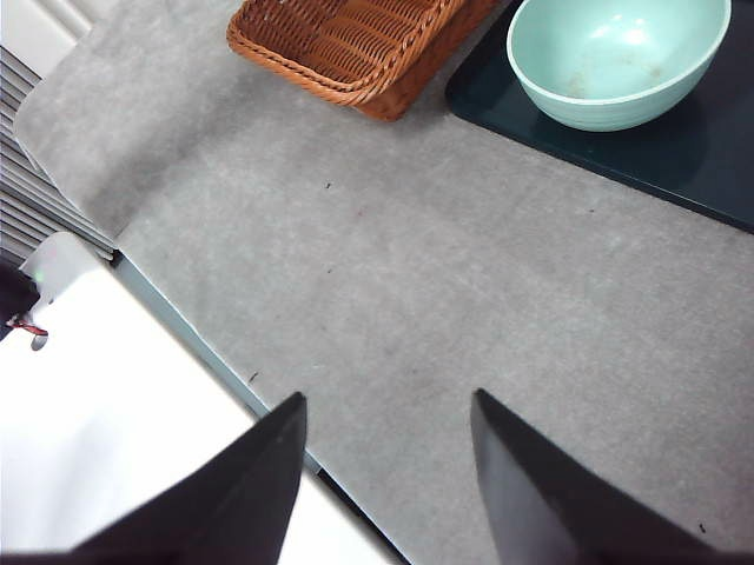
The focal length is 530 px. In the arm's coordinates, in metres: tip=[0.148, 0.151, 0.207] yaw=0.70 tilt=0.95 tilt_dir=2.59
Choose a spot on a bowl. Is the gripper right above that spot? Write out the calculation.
Bowl: pixel (616, 58)
Spot straight below the gripper: (532, 505)
Error right in the image ≈ 0.093 m
Error up in the image ≈ 0.278 m
Image right, in the arm's axes = (cos(yaw), sin(yaw)) = (cos(0.70), sin(0.70)) = (0.765, 0.644)
Image up, in the arm's axes = (-sin(yaw), cos(yaw)) = (-0.644, 0.765)
Move = error right × image right + error up × image up = 0.093 × (0.765, 0.644) + 0.278 × (-0.644, 0.765) = (-0.108, 0.273) m
New position = tip + move = (0.148, 0.151) + (-0.108, 0.273) = (0.040, 0.424) m
Length of the move = √((-0.108)² + 0.273²) = 0.294 m
Lined up (within 0.02 m)? 0.294 ≥ 0.02, so no
